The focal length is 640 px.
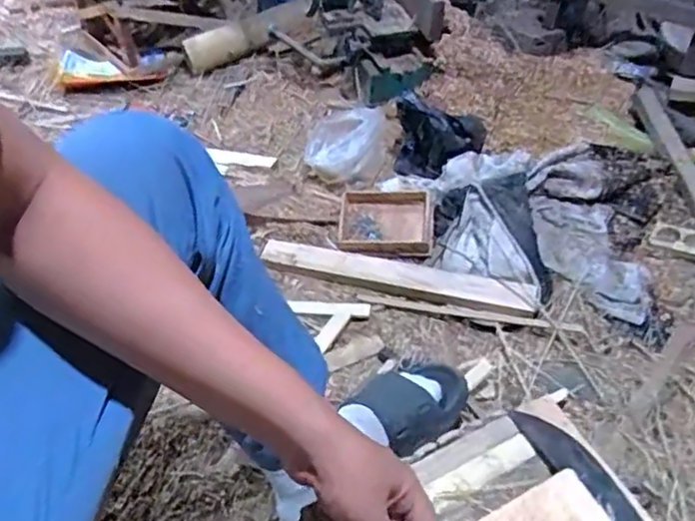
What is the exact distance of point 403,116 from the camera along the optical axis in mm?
1188

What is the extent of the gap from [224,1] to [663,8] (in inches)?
40.95

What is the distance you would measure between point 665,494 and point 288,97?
107.5 cm

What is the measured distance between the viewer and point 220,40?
1.47 meters

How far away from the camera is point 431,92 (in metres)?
1.31

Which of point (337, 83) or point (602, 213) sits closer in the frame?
point (602, 213)

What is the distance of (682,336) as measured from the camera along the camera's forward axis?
3.272 feet

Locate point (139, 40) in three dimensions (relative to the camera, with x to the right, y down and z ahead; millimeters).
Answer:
(-528, -559, 1624)

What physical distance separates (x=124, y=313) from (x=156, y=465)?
53.3 cm

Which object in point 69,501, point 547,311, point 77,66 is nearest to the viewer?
point 69,501

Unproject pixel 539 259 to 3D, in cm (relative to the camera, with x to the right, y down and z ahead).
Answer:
(30.6, -0.2, 101.8)

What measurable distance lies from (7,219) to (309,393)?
22.0 cm

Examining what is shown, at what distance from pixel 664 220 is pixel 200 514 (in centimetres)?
91.0

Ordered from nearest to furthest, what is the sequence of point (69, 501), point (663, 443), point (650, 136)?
1. point (69, 501)
2. point (663, 443)
3. point (650, 136)

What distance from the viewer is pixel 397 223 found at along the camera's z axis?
111.0cm

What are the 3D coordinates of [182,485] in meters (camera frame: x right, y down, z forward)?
(-0.219, 0.299, 0.850)

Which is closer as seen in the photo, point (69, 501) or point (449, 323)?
point (69, 501)

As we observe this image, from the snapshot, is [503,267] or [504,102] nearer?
[503,267]

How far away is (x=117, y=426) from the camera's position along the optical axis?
441 mm

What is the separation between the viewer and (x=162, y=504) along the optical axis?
2.719 feet

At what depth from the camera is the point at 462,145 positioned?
44.61 inches

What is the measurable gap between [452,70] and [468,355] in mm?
626

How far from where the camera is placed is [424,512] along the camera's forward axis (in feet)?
1.65
